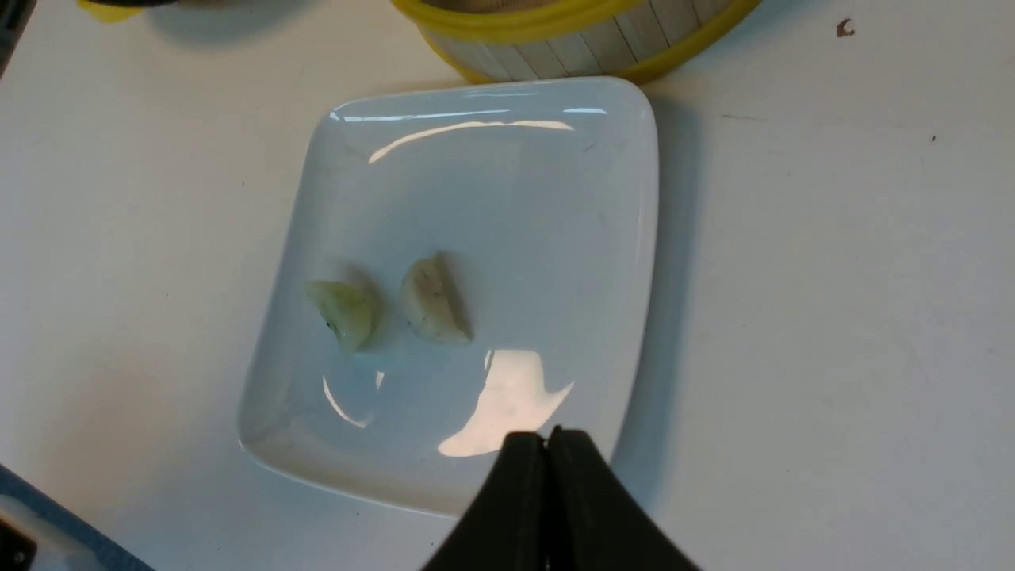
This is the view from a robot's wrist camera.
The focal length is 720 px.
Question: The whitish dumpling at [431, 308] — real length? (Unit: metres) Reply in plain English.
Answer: Looks like 0.049 m.

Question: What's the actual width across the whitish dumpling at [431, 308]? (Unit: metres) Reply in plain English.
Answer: Roughly 0.031 m.

